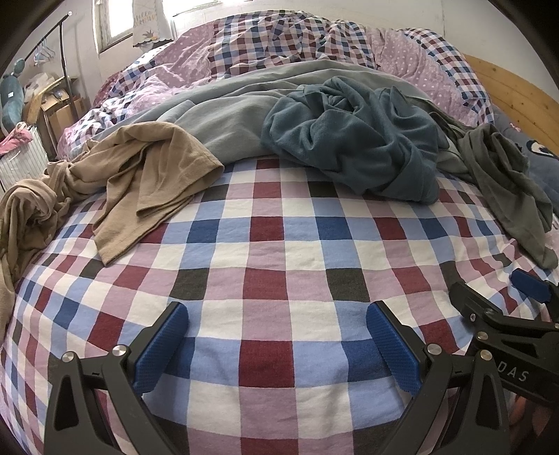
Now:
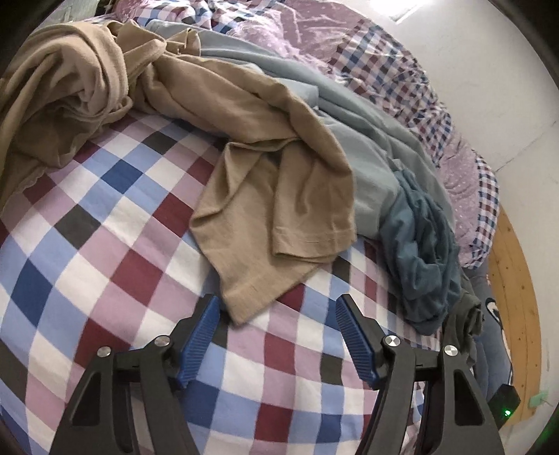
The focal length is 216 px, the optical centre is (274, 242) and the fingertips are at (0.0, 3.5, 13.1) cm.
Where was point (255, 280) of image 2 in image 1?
[122, 236]
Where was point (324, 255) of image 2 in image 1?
[180, 193]
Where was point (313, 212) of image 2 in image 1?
[168, 174]
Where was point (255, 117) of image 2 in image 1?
[118, 155]
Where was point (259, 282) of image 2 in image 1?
[125, 236]
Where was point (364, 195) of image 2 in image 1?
[222, 129]
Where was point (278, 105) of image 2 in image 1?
[128, 138]
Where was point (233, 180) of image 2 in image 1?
[113, 194]
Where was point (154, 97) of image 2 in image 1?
[78, 188]
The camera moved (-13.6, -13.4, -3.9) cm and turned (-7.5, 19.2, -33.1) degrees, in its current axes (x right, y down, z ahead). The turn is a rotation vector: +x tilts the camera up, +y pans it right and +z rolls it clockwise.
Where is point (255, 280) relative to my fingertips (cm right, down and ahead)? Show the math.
Match in image 1: (122, 236)
Lens distortion: too large to triangulate
Depth ≈ 14.0 cm
Right of the camera = (x − centre x) × depth / focal length = (255 − 274) × 14.0 / 216 = -1.2 cm
Down from the camera = (y − centre y) × depth / focal length = (280 − 242) × 14.0 / 216 = 2.5 cm
Offset = (right, down, depth) − fingertips = (-1.2, 2.5, 14.0) − (0.0, 3.5, 13.1) = (-1.2, -1.0, 0.9) cm
Between the fingers? maybe
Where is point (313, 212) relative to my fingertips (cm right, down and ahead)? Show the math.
Match in image 1: (168, 174)
Lens distortion: too large to triangulate
Depth ≈ 18.4 cm
Right of the camera = (x − centre x) × depth / focal length = (313 − 274) × 18.4 / 216 = 3.3 cm
Down from the camera = (y − centre y) × depth / focal length = (212 − 242) × 18.4 / 216 = -2.6 cm
Offset = (right, down, depth) − fingertips = (3.3, -2.6, 18.4) − (0.0, 3.5, 13.1) = (3.3, -6.1, 5.3) cm
Between the fingers? no
